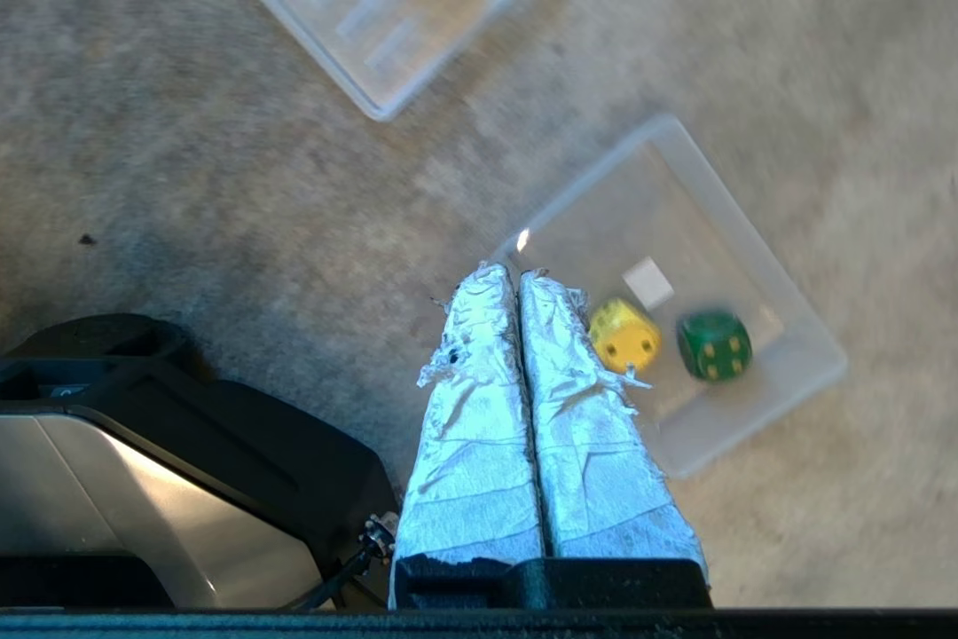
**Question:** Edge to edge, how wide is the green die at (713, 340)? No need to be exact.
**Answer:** Just about 6 cm.

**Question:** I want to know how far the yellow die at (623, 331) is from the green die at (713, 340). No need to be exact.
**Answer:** Approximately 8 cm.

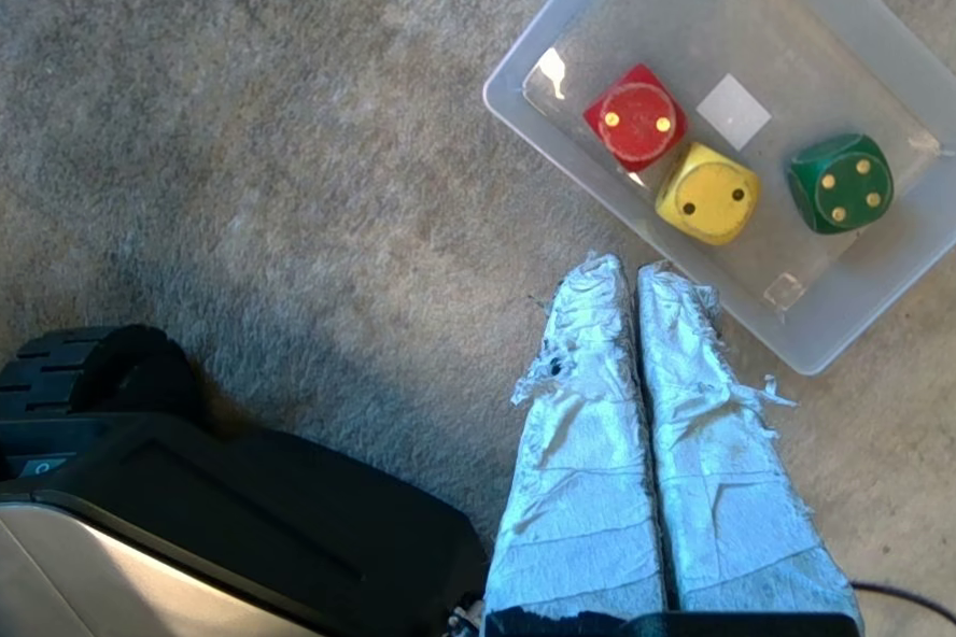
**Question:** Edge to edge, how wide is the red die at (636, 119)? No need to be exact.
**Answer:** Just about 5 cm.

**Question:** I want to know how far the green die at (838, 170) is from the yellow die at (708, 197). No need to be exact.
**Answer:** Approximately 8 cm.

